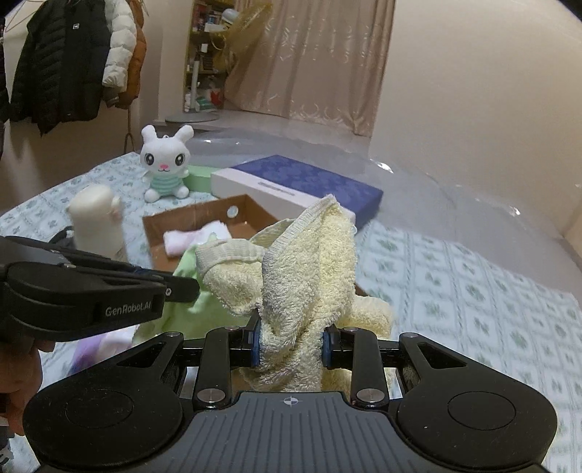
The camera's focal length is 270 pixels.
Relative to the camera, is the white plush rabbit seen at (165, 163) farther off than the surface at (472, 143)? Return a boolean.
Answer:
false
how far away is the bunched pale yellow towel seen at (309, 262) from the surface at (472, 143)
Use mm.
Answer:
~1295 millimetres
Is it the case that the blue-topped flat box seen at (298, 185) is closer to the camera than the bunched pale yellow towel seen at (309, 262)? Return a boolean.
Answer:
false
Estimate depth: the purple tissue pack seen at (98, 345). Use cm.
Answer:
~20.0 centimetres
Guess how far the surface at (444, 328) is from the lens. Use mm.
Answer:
~357 millimetres
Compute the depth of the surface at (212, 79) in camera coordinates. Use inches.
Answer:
~74.1 inches
